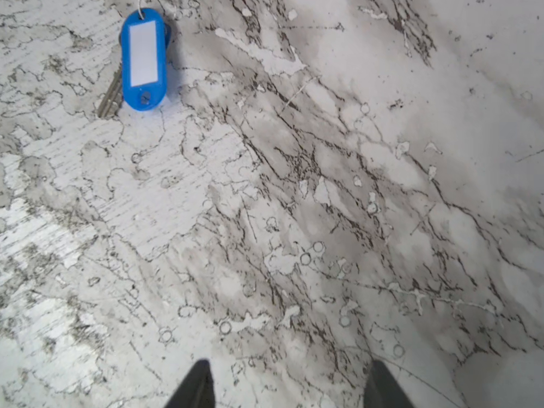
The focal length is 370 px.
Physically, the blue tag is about 4.7 cm in length.
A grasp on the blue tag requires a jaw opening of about 2.0 cm.
